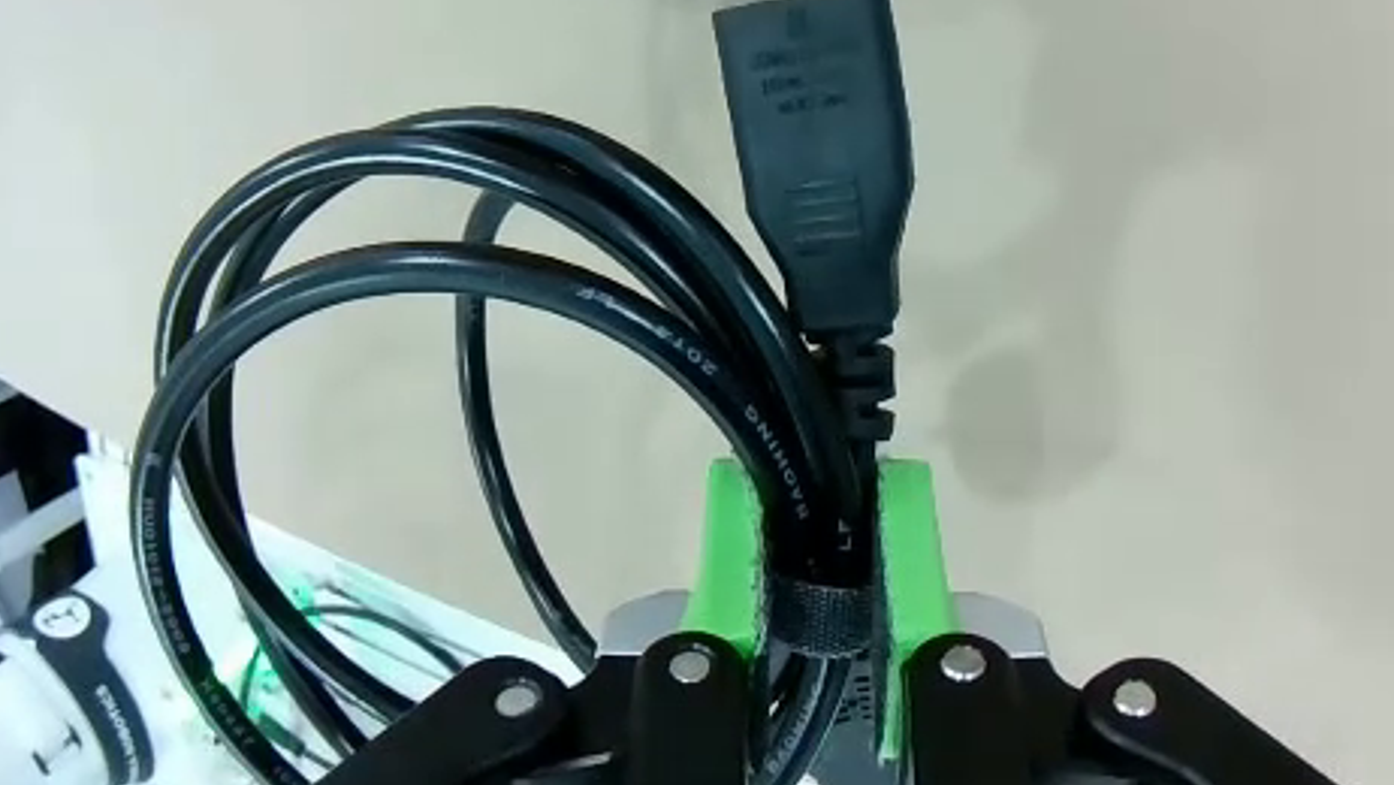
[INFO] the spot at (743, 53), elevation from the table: 124 mm.
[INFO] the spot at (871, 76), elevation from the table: 119 mm.
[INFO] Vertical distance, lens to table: 245 mm.
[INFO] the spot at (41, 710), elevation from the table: 41 mm.
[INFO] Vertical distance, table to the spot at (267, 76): 0 mm.
